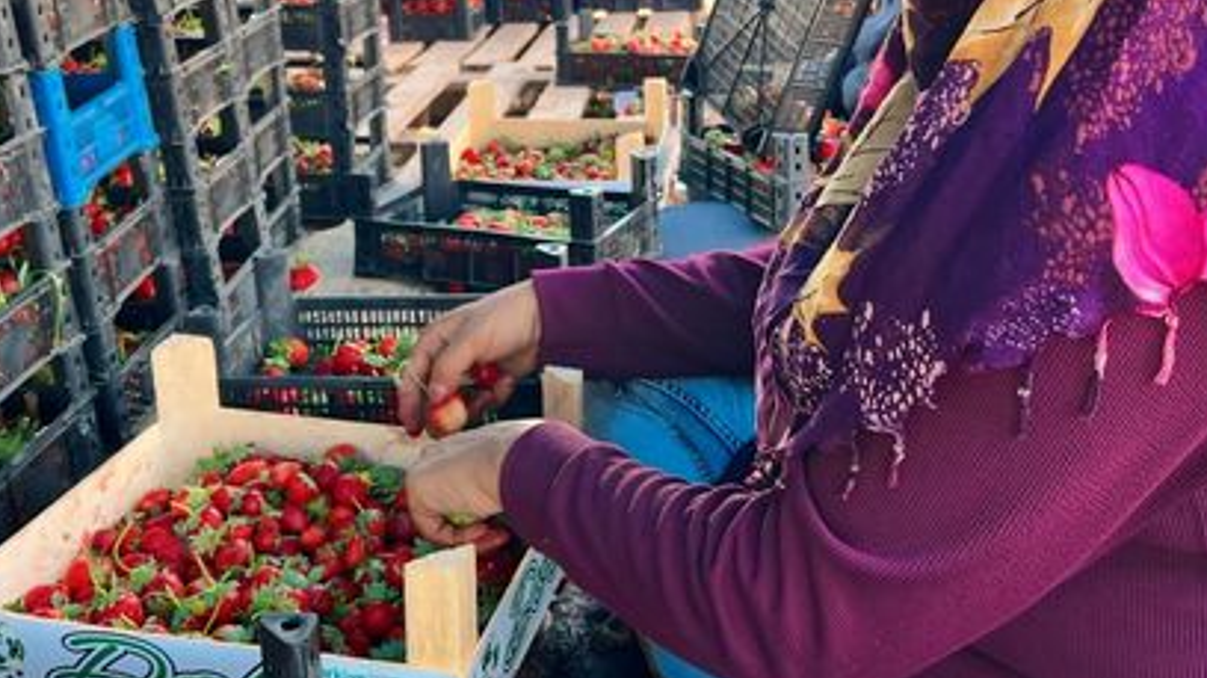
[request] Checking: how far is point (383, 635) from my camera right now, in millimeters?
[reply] 1690 millimeters from the camera.
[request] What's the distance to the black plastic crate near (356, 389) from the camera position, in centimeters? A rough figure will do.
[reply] Its depth is about 197 centimeters.
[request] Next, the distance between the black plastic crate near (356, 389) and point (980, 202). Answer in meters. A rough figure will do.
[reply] ~0.91 meters
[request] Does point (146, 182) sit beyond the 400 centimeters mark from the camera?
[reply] No
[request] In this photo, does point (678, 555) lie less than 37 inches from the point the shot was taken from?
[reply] No
